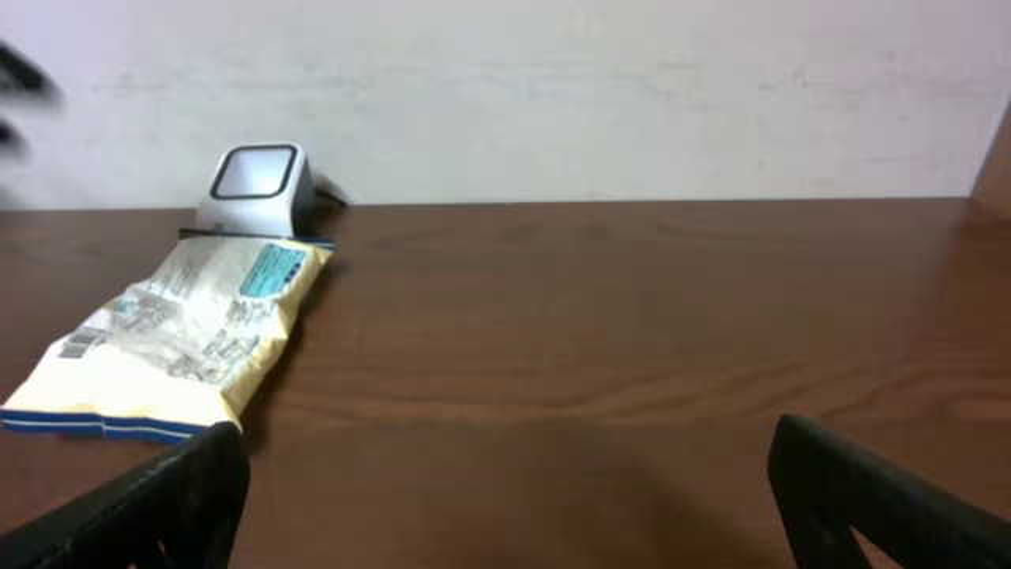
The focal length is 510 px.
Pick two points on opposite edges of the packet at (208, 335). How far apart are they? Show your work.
Real size ≈ 20.1 cm
Edges: (87, 433), (319, 247)
Size in the image = √((319 - 87)² + (433 - 247)²) = 297 px
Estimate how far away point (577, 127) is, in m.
0.554
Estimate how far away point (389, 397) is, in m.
0.334
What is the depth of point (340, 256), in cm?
49.9
